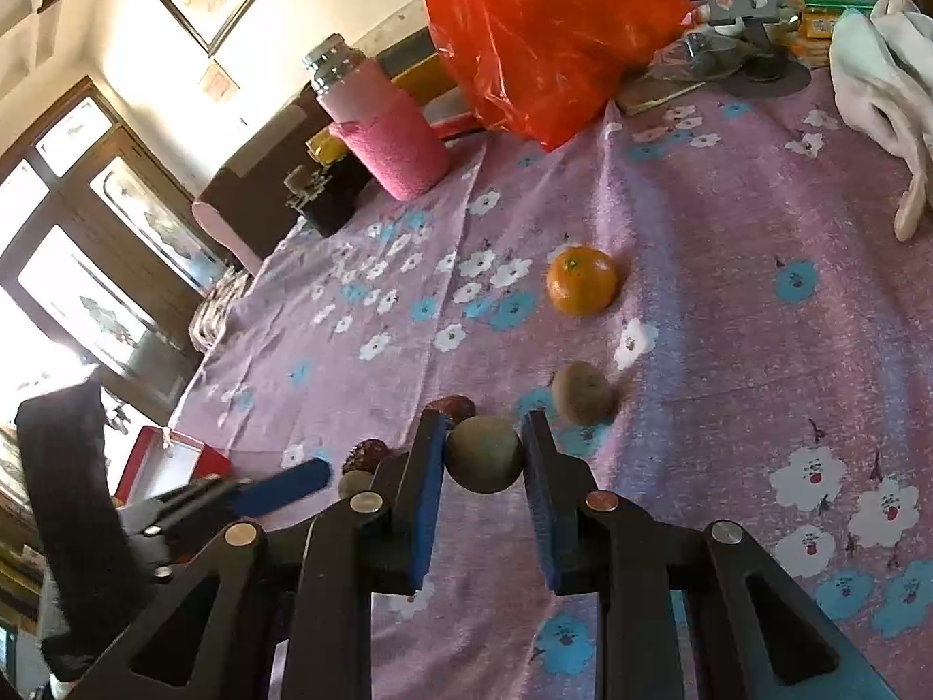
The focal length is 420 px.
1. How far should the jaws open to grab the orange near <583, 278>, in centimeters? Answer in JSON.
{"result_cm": 3.5}
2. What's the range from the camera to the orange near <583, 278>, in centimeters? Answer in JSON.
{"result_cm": 18.9}
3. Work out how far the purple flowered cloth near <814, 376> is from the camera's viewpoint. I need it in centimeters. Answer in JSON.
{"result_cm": 11.7}
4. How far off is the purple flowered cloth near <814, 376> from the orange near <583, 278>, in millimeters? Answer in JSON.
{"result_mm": 112}
